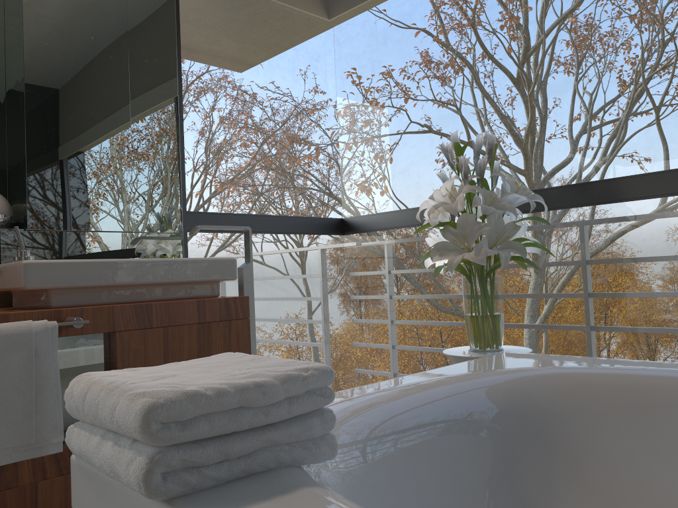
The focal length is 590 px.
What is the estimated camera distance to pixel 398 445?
1174mm

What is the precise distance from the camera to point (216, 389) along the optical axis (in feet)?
2.46

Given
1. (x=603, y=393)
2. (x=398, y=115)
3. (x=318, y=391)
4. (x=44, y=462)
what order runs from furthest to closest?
(x=398, y=115) → (x=44, y=462) → (x=603, y=393) → (x=318, y=391)

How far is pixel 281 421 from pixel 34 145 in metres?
1.76

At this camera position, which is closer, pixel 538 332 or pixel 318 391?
pixel 318 391

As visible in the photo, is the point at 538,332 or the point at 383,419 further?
the point at 538,332

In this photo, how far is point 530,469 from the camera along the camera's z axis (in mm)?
1351

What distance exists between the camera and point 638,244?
3827 millimetres

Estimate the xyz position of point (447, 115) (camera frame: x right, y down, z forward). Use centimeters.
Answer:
(94, -115, 506)

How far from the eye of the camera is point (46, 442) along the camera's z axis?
1.59m

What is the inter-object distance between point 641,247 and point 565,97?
1264mm

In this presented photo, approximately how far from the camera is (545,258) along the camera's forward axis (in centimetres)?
1501

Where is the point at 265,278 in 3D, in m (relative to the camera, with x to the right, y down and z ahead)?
(-1.03, 0.42, 8.17)

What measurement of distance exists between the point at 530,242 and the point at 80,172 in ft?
5.52

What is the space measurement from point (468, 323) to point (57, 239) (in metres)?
1.53

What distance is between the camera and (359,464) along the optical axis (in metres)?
1.05

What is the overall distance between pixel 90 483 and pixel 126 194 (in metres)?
1.66

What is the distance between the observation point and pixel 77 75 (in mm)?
2250

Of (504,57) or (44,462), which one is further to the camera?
(504,57)

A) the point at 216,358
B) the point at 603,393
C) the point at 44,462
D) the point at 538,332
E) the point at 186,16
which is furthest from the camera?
the point at 538,332

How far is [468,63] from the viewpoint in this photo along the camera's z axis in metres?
13.0

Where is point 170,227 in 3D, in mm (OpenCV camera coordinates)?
(-716, -89, 2496)

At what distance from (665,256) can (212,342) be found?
4.43m
